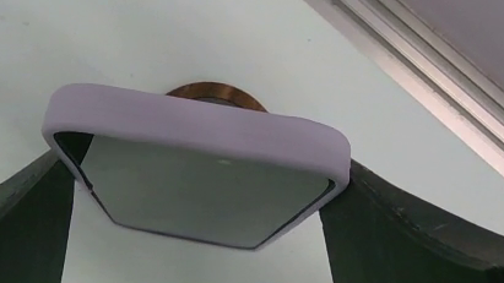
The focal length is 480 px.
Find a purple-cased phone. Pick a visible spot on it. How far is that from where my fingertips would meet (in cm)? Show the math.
Where the fingertips would meet: at (197, 160), depth ~ 14.9 cm
Purple-cased phone: at (194, 145), depth ~ 10.2 cm
Forward = object depth - fingertip depth = 10.2 - 14.9 = -4.7 cm
Right of the fingertips ~ 0.0 cm
Down from the fingertips ~ -0.9 cm
Total distance = sqrt(forward**2 + right**2 + down**2) = sqrt((-4.7)**2 + 0.0**2 + (-0.9)**2) = 4.8 cm
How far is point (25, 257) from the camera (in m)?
0.10
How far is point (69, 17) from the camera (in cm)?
32.5
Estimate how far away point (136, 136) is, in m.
0.10
